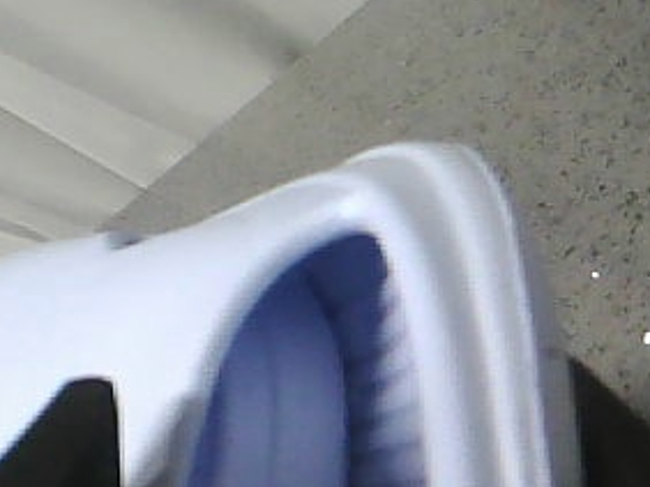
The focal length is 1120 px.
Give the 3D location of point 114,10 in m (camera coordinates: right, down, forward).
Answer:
(-0.137, -0.151, 0.724)

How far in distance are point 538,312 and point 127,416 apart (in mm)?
46

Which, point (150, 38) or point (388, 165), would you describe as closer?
point (388, 165)

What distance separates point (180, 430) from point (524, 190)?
13.74 inches

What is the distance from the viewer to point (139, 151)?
2.744 ft

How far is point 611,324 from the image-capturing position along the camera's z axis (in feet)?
1.232

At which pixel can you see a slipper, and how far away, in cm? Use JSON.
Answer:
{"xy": [487, 305], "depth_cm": 11.2}

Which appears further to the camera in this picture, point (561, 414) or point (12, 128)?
point (12, 128)

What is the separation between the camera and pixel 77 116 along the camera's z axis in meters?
0.812

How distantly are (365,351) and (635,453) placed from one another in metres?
0.047

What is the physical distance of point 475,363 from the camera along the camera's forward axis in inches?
4.24

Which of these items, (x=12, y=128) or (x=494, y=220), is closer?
(x=494, y=220)

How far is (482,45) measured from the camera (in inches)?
21.06

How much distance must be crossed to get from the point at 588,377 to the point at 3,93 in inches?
29.50

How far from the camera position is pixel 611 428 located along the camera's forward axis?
0.321ft

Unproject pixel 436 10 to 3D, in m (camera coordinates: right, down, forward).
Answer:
(0.060, -0.125, 0.598)

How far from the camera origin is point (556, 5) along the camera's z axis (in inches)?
19.47

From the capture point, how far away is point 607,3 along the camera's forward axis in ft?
1.515
